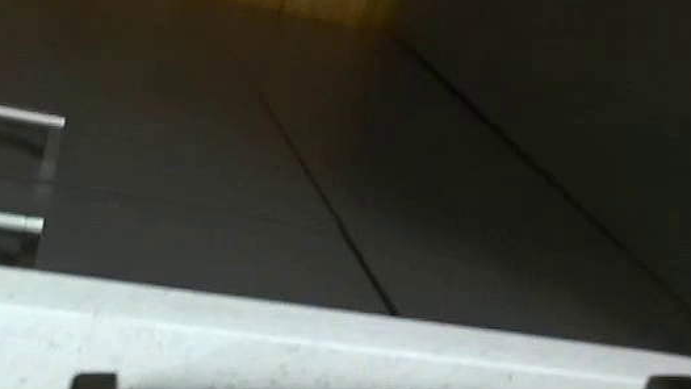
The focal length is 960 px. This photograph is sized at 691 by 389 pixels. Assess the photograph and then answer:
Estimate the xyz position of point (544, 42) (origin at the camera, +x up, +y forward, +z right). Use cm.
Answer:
(15.4, 107.4, 20.1)

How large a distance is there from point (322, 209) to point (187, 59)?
1.139 feet

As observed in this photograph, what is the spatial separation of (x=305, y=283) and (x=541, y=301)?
0.637ft

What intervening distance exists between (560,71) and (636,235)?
231mm

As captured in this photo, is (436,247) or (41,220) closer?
(41,220)

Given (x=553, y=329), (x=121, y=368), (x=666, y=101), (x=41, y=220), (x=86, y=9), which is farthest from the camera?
(x=86, y=9)

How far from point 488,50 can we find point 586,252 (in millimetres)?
393

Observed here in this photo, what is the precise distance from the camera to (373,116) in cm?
104.3

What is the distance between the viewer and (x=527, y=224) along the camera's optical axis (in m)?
0.881

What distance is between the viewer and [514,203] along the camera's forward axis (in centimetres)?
92.5

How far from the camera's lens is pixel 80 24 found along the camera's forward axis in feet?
3.403

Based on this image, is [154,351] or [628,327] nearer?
[154,351]

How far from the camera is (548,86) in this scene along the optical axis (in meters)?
1.048

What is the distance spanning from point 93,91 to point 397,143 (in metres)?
0.304

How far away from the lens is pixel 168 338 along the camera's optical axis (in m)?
0.487

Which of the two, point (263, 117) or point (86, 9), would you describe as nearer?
point (263, 117)

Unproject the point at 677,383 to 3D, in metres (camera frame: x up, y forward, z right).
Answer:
(-0.030, 0.159, 0.051)

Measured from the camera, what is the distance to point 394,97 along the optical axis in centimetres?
114.5

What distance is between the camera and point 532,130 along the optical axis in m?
1.053

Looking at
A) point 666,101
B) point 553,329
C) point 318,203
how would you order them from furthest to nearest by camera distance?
point 666,101 > point 318,203 > point 553,329

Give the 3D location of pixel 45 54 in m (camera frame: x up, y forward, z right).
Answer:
(0.134, 0.906, -0.286)

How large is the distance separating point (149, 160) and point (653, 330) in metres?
0.395

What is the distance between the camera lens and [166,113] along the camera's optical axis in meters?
0.856
